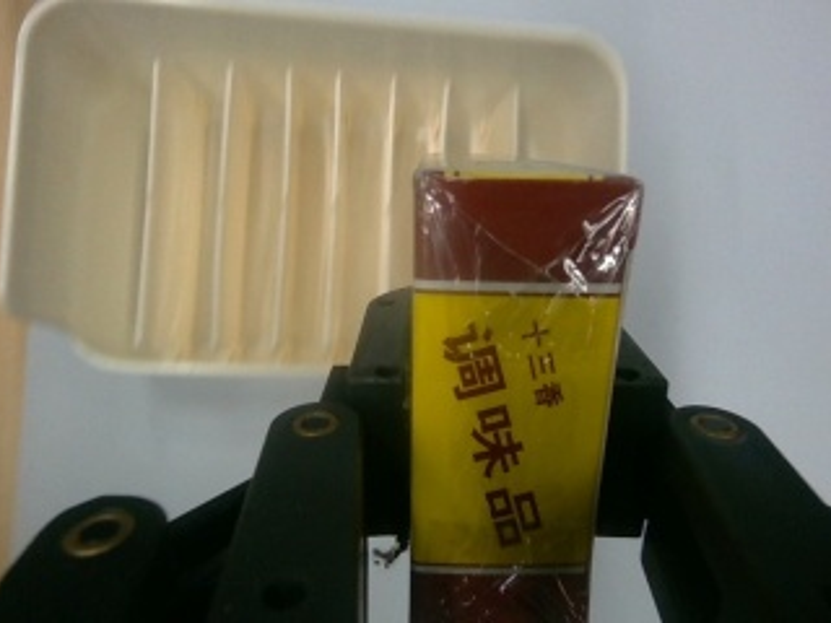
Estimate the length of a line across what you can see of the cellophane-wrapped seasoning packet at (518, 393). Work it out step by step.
Physical span ≈ 2.4 cm
Edges: (414, 391), (609, 396)
Apparent span = √((609 - 414)² + (396 - 391)²) = 195 px
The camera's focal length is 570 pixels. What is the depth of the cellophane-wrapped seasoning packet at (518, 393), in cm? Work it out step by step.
Distance from the camera = focal length · physical span / apparent span = 570 · 2.4 / 195 = 7.0 cm
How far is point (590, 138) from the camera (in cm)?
25.2
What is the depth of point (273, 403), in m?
0.296
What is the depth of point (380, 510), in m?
0.080
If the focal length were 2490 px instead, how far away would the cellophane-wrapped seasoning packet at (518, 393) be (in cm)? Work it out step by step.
Distance from the camera = focal length · physical span / apparent span = 2490 · 2.4 / 195 = 30.6 cm
